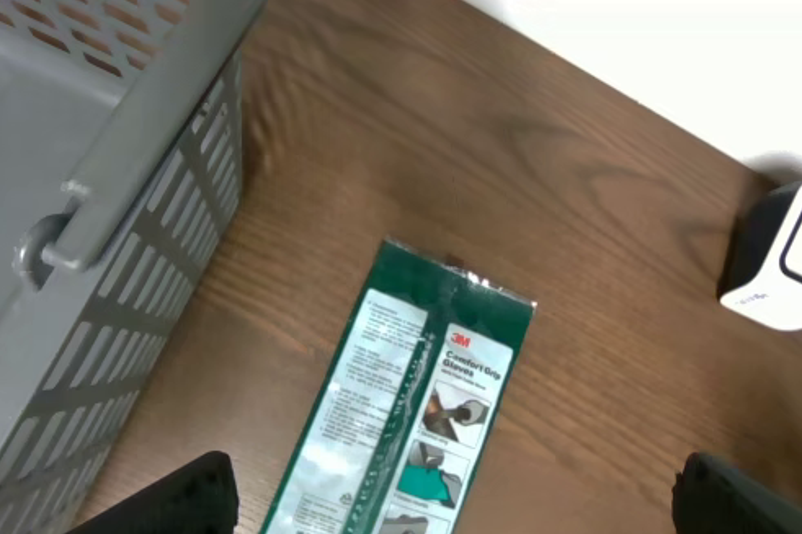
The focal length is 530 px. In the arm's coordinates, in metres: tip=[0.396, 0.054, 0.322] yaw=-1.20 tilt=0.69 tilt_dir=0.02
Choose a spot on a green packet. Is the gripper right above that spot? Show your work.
Green packet: at (379, 474)
Going straight down, the gripper lands at: (335, 413)
Offset right in the picture: about 0.034 m
Offset up in the picture: about -0.044 m
Picture right, in the arm's axes = (cos(yaw), sin(yaw)) = (cos(-1.20), sin(-1.20)) = (0.362, -0.932)
Picture up, in the arm's axes = (-sin(yaw), cos(yaw)) = (0.932, 0.362)
Move = offset right * picture right + offset up * picture up = 0.034 * (0.362, -0.932) + (-0.044) * (0.932, 0.362) = (-0.029, -0.048) m
Goal = tip + move = (0.396, 0.054) + (-0.029, -0.048) = (0.367, 0.006) m
Distance to move = sqrt((-0.029)^2 + (-0.048)^2) = 0.056 m
Lined up (within 0.02 m)? 0.056 >= 0.02, so no
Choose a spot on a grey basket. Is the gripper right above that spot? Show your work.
Grey basket: at (85, 172)
Going straight down, the gripper lands at: (335, 413)
Offset right in the picture: about -0.084 m
Offset up in the picture: about 0.071 m
Picture right, in the arm's axes = (cos(yaw), sin(yaw)) = (cos(-1.20), sin(-1.20)) = (0.362, -0.932)
Picture up, in the arm's axes = (-sin(yaw), cos(yaw)) = (0.932, 0.362)
Move = offset right * picture right + offset up * picture up = -0.084 * (0.362, -0.932) + 0.071 * (0.932, 0.362) = (0.036, 0.104) m
Goal = tip + move = (0.396, 0.054) + (0.036, 0.104) = (0.432, 0.158) m
Distance to move = sqrt(0.036^2 + 0.104^2) = 0.110 m
Lined up (within 0.02 m)? 0.110 >= 0.02, so no
